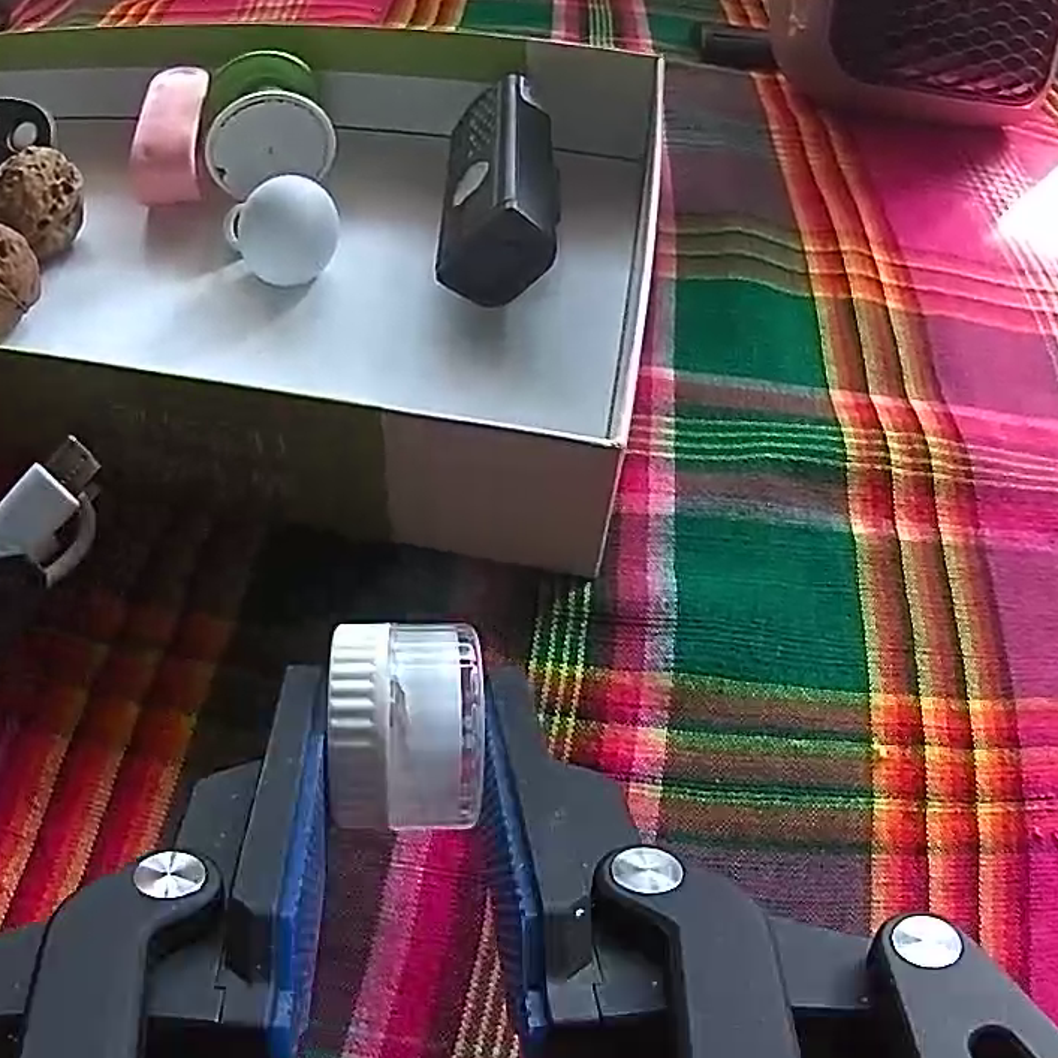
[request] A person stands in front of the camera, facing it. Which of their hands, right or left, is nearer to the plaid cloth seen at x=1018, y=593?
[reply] left
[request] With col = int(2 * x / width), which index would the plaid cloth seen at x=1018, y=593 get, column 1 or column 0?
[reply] column 1
